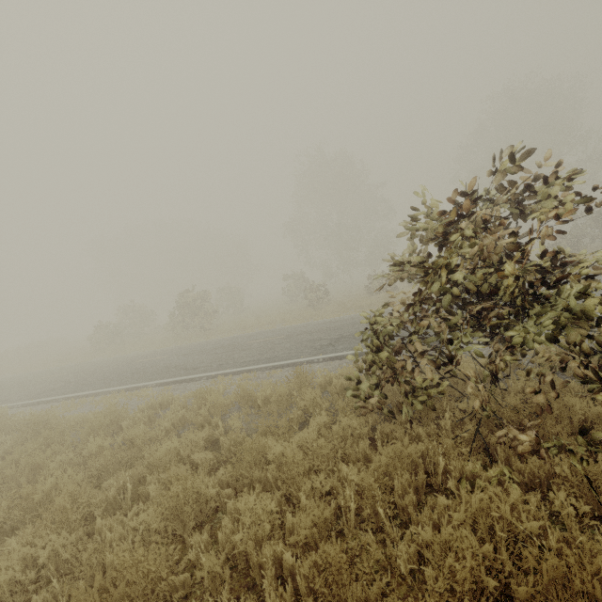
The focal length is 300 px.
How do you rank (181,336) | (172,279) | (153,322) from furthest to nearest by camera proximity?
(172,279) → (153,322) → (181,336)

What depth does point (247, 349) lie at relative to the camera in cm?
1211

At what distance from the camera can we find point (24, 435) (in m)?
7.20

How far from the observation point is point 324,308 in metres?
22.0

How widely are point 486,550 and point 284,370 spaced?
23.2 feet

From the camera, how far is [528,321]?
3043mm

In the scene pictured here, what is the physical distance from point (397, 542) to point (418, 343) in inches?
89.8

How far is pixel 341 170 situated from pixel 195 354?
29.0m

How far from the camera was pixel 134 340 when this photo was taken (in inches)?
1061

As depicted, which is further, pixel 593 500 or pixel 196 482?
pixel 196 482

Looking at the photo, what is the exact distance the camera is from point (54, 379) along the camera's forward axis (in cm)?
1453

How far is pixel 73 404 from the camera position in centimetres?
1002

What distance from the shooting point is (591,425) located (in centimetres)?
389

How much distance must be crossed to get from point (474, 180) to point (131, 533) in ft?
19.0

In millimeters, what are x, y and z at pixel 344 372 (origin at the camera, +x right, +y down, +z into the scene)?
(956, 1573, 6578)

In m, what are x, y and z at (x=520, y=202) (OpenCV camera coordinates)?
(3.08, -1.38, 4.22)

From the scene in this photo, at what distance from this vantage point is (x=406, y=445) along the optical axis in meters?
3.81

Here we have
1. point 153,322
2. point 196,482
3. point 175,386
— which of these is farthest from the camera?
point 153,322

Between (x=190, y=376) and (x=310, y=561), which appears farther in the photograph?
(x=190, y=376)

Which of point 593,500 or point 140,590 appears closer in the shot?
point 140,590
